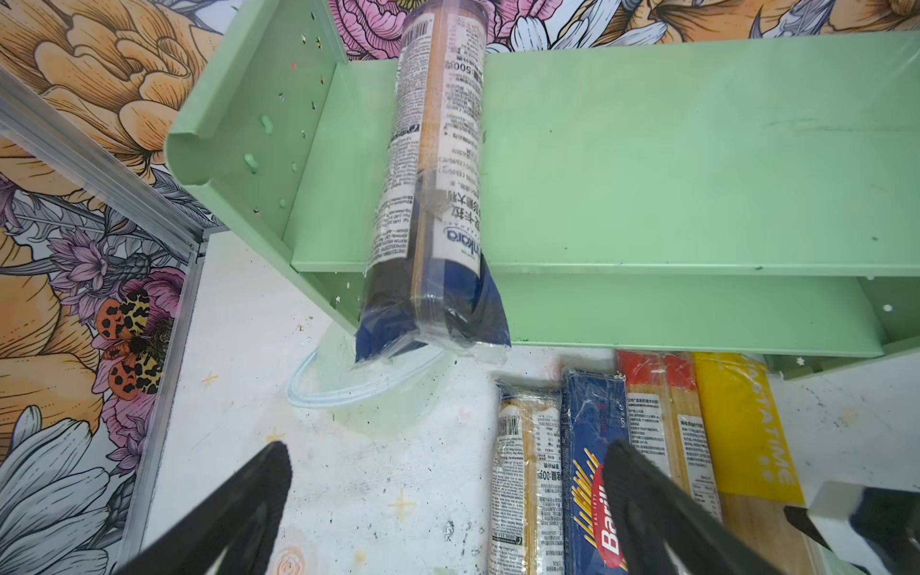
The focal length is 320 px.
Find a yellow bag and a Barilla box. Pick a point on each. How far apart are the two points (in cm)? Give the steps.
Yellow bag: pixel (752, 460), depth ≈ 34.3 cm
Barilla box: pixel (592, 416), depth ≈ 36.6 cm
Offset across the image ≈ 16.4 cm
Depth offset = 36.6 - 34.3 = 2.3 cm
Distance = √(offset across the image² + depth offset²) = √(16.4² + 2.3²) = 16.6 cm
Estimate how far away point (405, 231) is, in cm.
16.2
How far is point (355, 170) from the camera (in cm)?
23.4
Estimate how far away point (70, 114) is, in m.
0.408
